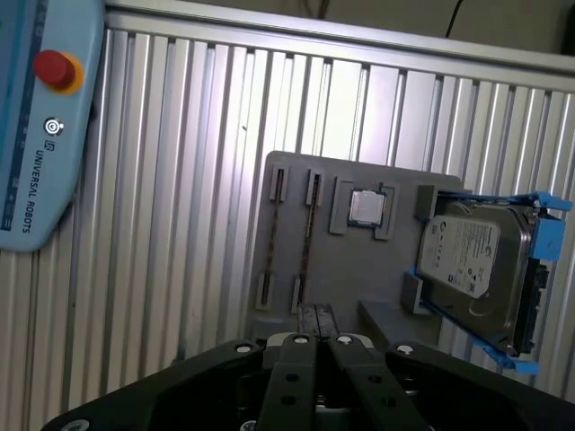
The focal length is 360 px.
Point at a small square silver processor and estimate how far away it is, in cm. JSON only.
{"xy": [366, 210], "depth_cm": 35.8}
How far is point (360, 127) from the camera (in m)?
0.37
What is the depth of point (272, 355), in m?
0.11
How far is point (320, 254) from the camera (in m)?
0.37
